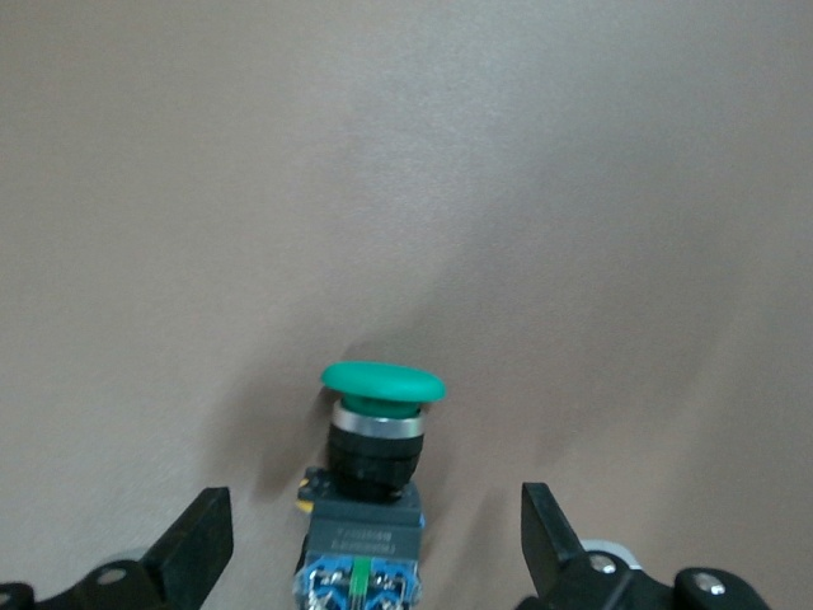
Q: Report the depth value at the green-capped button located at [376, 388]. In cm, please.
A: Roughly 14.2 centimeters.
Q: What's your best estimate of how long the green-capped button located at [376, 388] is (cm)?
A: Best guess, 3.5 centimeters.
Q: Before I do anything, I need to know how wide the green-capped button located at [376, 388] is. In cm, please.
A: Approximately 1.6 centimeters.
